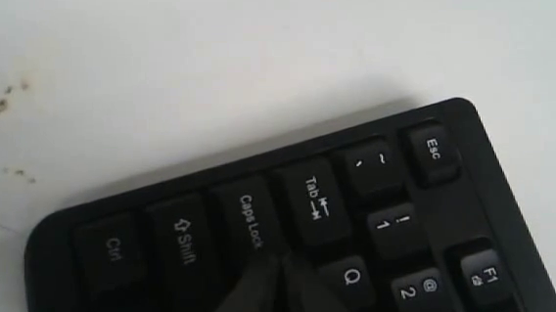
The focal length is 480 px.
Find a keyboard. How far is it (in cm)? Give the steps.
Pixel: (396, 204)
Opposite edges: (25, 265), (542, 265)
Apparent size = 542 − 25 = 517 px
True size ≈ 14.4 cm
Depth = focal length × true size / apparent size = 480 × 14.4 / 517 = 13.4 cm
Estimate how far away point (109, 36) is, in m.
0.17
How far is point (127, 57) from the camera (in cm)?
16.5
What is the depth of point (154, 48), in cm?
16.6
